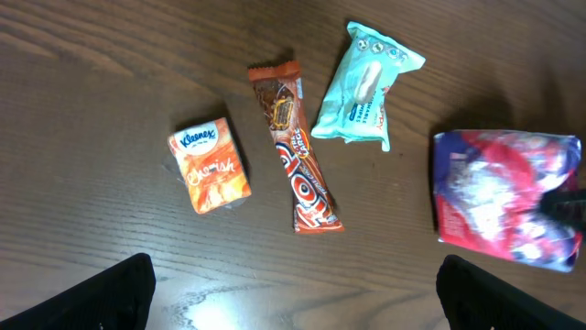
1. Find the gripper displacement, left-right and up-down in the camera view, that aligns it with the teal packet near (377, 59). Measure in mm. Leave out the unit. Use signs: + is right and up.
78, 39
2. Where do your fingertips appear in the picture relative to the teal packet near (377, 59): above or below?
below
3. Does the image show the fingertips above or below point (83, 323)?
above
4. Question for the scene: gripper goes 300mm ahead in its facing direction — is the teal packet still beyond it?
no
